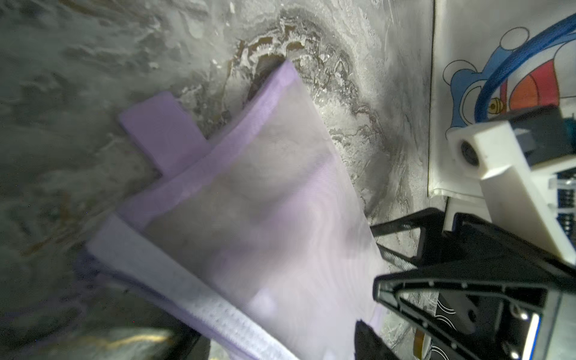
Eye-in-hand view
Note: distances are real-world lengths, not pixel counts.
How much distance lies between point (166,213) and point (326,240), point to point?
roughly 0.115 metres
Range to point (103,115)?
roughly 0.063 metres
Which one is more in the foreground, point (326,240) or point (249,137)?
point (249,137)
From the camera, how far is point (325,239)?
roughly 0.155 metres
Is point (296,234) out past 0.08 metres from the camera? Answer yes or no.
yes
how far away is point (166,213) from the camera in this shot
roughly 0.081 metres
